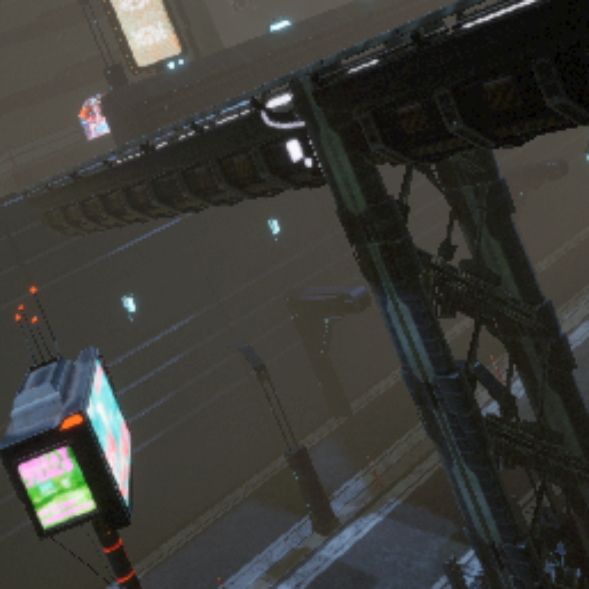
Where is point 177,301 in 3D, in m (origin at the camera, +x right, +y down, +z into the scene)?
(-4.05, 0.20, 24.97)

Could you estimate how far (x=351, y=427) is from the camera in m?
27.7

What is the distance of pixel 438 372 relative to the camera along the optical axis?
12976mm

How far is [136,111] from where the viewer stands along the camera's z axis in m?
24.3

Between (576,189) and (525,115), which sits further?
(576,189)

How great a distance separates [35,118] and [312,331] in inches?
646

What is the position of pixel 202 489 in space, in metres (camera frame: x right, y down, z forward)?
(-3.25, 6.36, 25.50)

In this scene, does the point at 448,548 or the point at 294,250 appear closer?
the point at 448,548

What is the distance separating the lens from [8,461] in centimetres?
868

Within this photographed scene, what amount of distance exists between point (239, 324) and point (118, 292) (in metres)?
4.75

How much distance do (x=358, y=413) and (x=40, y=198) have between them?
1429cm

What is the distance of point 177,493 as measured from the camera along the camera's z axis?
2488 centimetres

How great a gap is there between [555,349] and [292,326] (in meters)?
14.0

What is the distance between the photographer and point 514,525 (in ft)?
44.9

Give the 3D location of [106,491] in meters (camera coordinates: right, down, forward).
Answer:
(-2.31, 2.36, 9.00)

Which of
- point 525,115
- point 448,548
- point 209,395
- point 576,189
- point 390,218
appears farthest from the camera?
point 576,189

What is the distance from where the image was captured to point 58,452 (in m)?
8.78

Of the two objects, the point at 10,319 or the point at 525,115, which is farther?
the point at 10,319

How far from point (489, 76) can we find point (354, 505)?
15.8m

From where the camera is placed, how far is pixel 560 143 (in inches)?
1511

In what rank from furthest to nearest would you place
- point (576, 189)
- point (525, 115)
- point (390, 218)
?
point (576, 189)
point (390, 218)
point (525, 115)

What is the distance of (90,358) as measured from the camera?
35.3 ft

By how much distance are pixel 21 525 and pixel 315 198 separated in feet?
51.2
